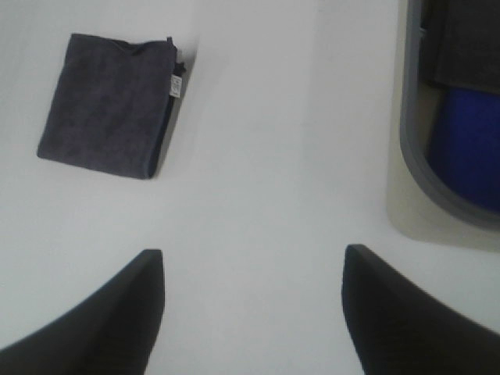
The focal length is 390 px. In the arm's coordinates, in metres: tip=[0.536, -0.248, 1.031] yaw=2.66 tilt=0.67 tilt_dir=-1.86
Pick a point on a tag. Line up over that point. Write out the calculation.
Tag: at (176, 85)
Going straight down, the gripper lands at: (284, 286)
Gap right in the image ≈ -0.123 m
Gap up in the image ≈ 0.231 m
Image right, in the arm's axes = (cos(yaw), sin(yaw)) = (cos(2.66), sin(2.66)) = (-0.886, 0.463)
Image up, in the arm's axes = (-sin(yaw), cos(yaw)) = (-0.463, -0.886)
Move = gap right · image right + gap up · image up = -0.123 · (-0.886, 0.463) + 0.231 · (-0.463, -0.886) = (0.002, -0.262) m
Target = tip + move = (0.536, -0.248) + (0.002, -0.262) = (0.538, -0.510) m
Distance to move = √(0.002² + (-0.262)²) = 0.262 m
Lined up before the move (within 0.02 m)? 0.262 ≥ 0.02, so no
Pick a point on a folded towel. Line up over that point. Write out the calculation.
Folded towel: at (105, 105)
Going straight down, the gripper lands at: (284, 286)
Gap right in the image ≈ -0.211 m
Gap up in the image ≈ 0.211 m
Image right, in the arm's axes = (cos(yaw), sin(yaw)) = (cos(2.66), sin(2.66)) = (-0.886, 0.463)
Image up, in the arm's axes = (-sin(yaw), cos(yaw)) = (-0.463, -0.886)
Move = gap right · image right + gap up · image up = -0.211 · (-0.886, 0.463) + 0.211 · (-0.463, -0.886) = (0.089, -0.285) m
Target = tip + move = (0.536, -0.248) + (0.089, -0.285) = (0.625, -0.533) m
Distance to move = √(0.089² + (-0.285)²) = 0.299 m
Lined up before the move (within 0.02 m)? 0.299 ≥ 0.02, so no
